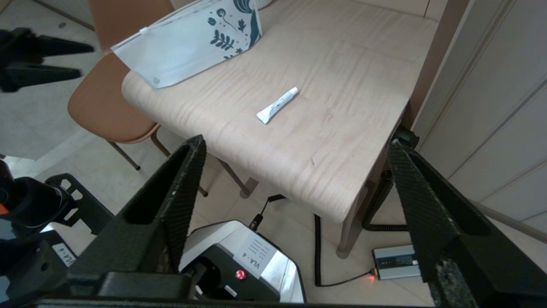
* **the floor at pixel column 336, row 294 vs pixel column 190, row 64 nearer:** pixel column 190, row 64
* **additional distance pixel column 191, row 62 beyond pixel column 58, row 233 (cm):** 16
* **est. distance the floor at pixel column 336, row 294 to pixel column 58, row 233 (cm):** 88
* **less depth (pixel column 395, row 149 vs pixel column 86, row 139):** pixel column 395, row 149
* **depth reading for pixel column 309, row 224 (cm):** 108
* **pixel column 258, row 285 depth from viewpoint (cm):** 78
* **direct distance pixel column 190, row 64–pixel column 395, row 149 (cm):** 43
